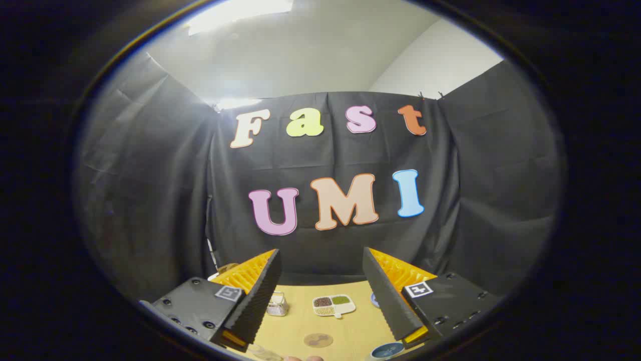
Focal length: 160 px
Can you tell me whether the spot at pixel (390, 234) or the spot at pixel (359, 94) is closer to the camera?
The spot at pixel (390, 234), I think.

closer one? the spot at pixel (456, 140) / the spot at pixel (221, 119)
The spot at pixel (456, 140) is closer.

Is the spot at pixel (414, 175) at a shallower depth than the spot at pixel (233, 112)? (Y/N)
Y

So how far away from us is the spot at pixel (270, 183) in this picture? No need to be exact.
It's roughly 89 cm from the lens.

